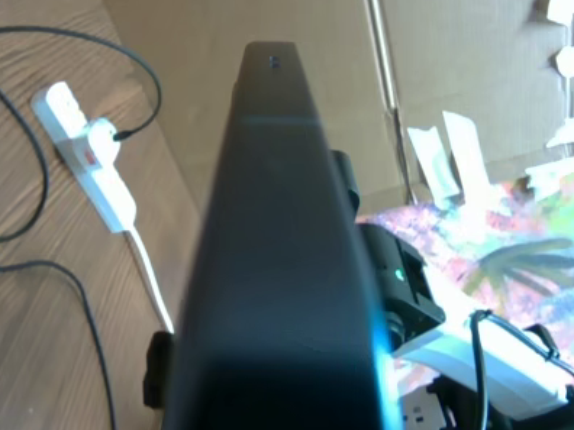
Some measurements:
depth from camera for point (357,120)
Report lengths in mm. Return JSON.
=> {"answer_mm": 929}
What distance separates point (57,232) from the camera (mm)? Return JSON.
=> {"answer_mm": 497}
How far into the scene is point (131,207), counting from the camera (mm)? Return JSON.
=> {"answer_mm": 636}
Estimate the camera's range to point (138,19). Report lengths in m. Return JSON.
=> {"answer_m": 0.807}
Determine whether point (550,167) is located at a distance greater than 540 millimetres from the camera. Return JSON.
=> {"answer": true}
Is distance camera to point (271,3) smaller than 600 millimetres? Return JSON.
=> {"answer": false}
